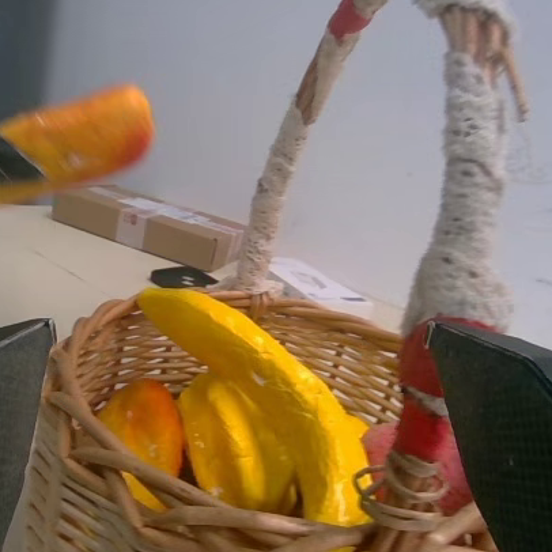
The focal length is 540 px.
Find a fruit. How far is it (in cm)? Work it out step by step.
Pixel: (241, 462)
Edge pixels: (193, 469), (271, 431)
Apparent size = sqrt((271 - 193)^2 + (469 - 431)^2) = 87 px
Physical size: about 4.2 cm
Depth = focal length * physical size / apparent size = 540 * 4.2 / 87 = 26.1 cm
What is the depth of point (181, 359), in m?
0.312
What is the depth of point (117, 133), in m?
0.283
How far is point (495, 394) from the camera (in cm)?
7.9
